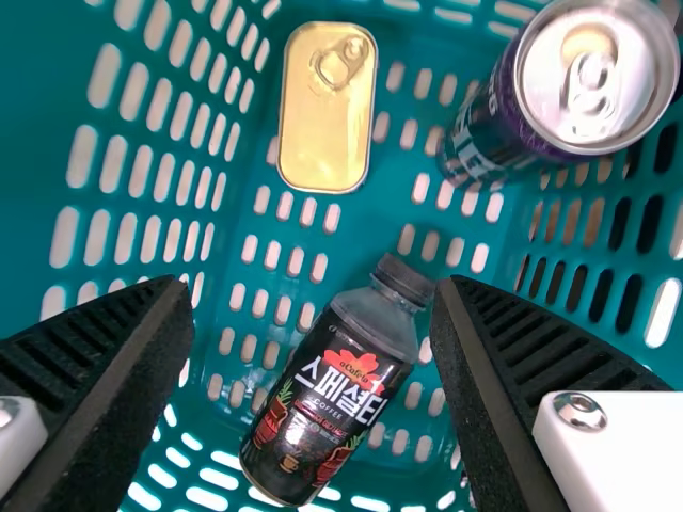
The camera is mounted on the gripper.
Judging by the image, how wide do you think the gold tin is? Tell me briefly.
The true width of the gold tin is 56 mm.
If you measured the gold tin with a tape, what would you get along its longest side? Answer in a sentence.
From one end to the other, the gold tin is roughly 101 mm.
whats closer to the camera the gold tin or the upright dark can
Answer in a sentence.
Between the gold tin and the upright dark can, the one that comes first in depth is the upright dark can.
